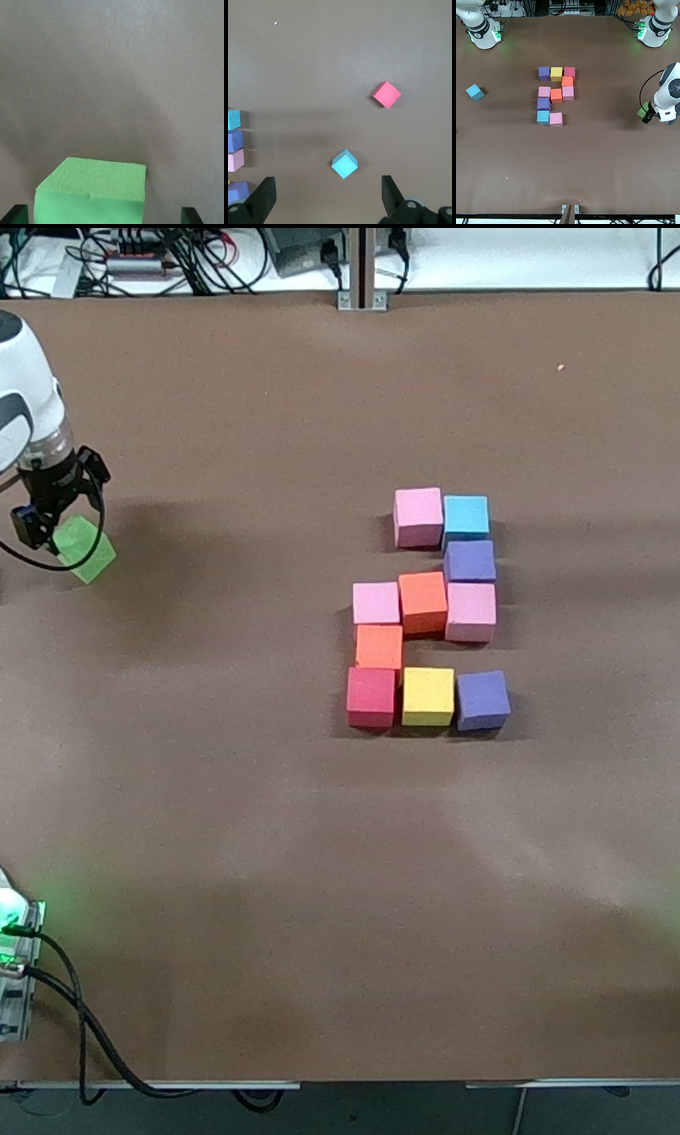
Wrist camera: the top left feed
whats the distance gripper tips -> the small green foam cube located at 90,223
Give it in cm. Answer: It's 3 cm.
